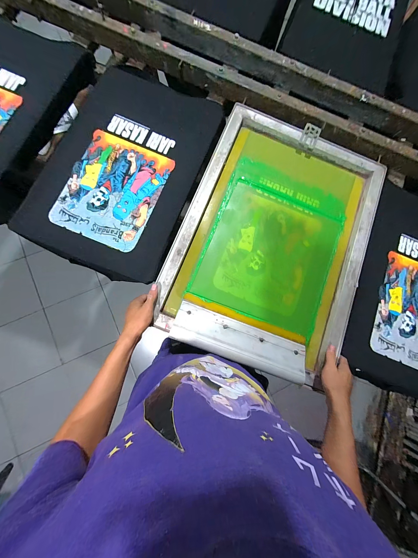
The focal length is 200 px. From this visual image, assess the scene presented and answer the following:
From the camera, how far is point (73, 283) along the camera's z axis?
1.397 m

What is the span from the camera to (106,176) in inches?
22.52

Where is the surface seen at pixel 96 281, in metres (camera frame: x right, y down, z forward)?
(-0.798, 0.018, 1.387)

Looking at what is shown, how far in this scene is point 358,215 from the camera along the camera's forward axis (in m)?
0.610

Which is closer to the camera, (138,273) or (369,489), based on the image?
(138,273)

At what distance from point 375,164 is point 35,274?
6.339ft

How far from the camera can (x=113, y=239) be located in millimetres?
546

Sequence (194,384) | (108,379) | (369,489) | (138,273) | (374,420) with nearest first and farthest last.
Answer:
1. (194,384)
2. (108,379)
3. (138,273)
4. (369,489)
5. (374,420)

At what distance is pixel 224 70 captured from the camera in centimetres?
60.6

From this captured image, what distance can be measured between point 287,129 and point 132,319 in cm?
71.7

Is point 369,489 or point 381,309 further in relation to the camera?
point 369,489

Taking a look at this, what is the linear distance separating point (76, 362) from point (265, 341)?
1512 mm

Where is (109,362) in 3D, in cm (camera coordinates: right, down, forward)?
(-19.5, 16.3, 38.4)

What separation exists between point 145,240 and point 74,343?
1218 millimetres

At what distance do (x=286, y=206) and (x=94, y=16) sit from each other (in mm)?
809

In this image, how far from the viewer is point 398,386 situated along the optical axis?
1.974ft

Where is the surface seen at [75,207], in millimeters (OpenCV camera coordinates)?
(-375, -199, 549)

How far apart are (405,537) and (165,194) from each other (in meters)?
2.140

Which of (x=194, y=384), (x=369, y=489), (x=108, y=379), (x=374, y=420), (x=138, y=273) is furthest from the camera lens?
(x=374, y=420)

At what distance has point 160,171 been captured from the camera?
588 mm

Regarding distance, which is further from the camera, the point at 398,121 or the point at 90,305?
the point at 90,305

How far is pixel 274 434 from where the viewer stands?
0.789 ft

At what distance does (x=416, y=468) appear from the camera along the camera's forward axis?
1.249m
